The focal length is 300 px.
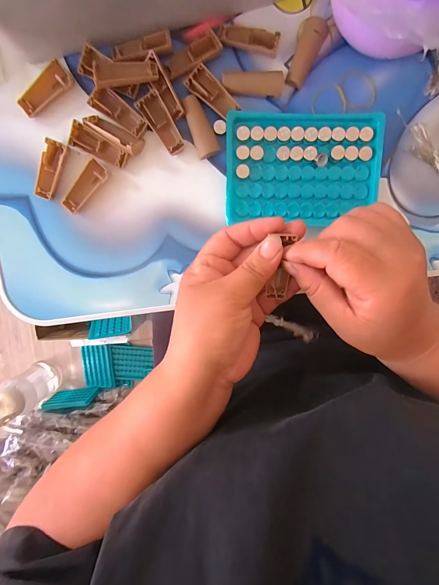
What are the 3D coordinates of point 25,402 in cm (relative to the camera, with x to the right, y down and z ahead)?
(-45.1, 25.4, 69.6)

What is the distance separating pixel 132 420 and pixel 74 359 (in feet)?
2.385

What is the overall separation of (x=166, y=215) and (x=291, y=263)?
0.412ft

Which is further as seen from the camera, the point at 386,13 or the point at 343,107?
the point at 343,107

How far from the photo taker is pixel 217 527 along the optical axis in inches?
6.06

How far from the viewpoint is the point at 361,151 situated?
25.4 centimetres

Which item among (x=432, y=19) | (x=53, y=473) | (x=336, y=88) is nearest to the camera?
(x=432, y=19)

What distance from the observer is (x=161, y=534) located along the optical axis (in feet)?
0.524

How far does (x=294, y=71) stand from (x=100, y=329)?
0.619 meters

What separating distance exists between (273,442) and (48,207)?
0.877 ft

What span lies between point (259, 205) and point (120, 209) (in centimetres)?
12.5

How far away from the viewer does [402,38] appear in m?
0.202

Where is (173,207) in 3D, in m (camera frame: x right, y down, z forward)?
(-0.041, -0.076, 0.266)

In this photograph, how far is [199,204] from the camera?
0.265m

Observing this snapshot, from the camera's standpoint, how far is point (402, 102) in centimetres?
25.8

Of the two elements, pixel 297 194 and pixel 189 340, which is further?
pixel 297 194

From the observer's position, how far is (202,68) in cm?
24.7

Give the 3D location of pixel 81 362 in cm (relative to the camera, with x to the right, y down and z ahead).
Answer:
(-39.0, 19.9, 84.7)

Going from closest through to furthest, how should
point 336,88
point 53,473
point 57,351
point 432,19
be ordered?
point 432,19, point 53,473, point 336,88, point 57,351

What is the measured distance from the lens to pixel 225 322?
0.194m

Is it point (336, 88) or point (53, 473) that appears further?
point (336, 88)

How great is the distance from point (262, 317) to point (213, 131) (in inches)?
6.46

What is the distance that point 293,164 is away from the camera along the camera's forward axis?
261mm
